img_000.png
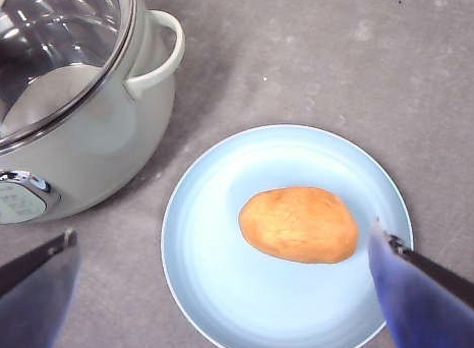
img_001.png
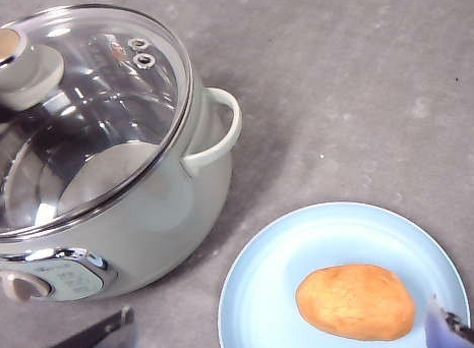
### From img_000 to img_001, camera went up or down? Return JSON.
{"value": "up"}

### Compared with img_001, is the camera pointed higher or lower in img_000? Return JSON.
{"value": "lower"}

